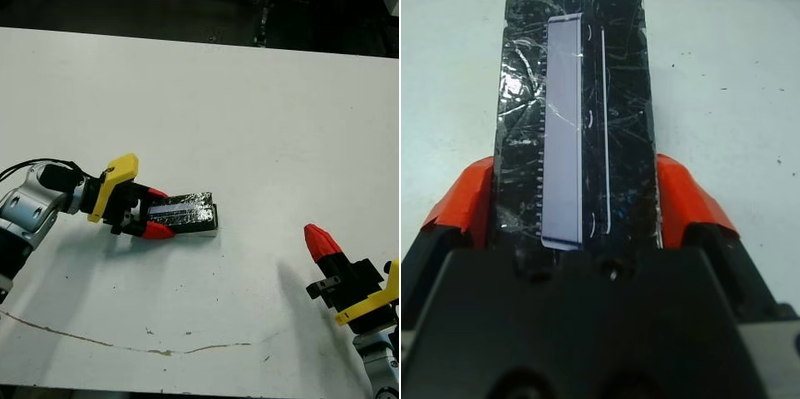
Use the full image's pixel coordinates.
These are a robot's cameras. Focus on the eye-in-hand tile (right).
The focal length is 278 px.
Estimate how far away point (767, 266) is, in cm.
12.0
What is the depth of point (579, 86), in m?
0.114
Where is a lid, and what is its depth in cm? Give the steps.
Pixel: (574, 131)
Opposite edges: (497, 129), (653, 131)
Size in the image = √((653 − 497)² + (131 − 129)²) = 156 px
Real size ≈ 6.2 cm
Distance = focal length × real size ÷ size in the image = 278 × 6.2 ÷ 156 = 11.0 cm
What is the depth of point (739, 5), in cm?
20.3
